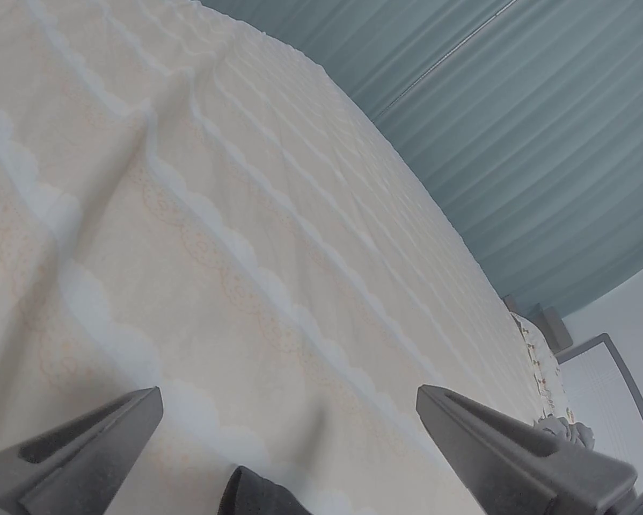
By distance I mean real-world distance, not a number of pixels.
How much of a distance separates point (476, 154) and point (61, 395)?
1.64 m

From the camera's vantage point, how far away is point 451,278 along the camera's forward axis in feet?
1.75

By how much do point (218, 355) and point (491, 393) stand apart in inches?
18.06

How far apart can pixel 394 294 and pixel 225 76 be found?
0.30 metres

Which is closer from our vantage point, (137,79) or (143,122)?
(143,122)

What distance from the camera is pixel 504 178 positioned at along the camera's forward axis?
1.33 m

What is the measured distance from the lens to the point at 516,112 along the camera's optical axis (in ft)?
3.83

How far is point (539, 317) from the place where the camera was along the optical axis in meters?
1.61

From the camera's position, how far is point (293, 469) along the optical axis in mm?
105

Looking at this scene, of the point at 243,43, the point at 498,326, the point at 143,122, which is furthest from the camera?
the point at 498,326

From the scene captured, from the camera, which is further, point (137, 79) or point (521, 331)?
point (521, 331)

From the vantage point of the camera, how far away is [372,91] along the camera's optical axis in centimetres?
128.9

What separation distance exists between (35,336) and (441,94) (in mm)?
1589

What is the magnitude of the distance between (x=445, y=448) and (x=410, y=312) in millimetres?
214

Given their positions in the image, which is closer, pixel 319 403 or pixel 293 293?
pixel 319 403

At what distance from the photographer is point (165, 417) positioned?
0.08 m

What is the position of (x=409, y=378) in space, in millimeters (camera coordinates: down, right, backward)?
(100, 74, -218)

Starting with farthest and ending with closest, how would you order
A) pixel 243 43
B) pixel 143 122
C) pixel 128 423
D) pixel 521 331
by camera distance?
pixel 521 331, pixel 243 43, pixel 143 122, pixel 128 423

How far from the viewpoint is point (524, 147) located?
1.23 meters

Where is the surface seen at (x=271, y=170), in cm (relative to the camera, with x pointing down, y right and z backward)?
(-7.3, -4.1, -22.4)

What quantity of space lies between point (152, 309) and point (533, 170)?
173.9cm

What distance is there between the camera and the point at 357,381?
16.7 centimetres

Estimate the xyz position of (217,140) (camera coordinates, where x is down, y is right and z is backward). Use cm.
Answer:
(-8.8, -7.6, -18.9)
